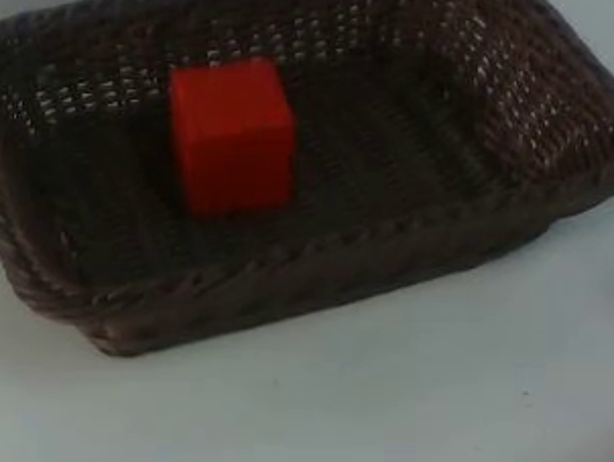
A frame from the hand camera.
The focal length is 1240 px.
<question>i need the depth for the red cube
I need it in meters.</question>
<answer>Around 0.561 m</answer>
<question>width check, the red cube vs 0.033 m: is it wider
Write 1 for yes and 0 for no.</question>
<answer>1</answer>
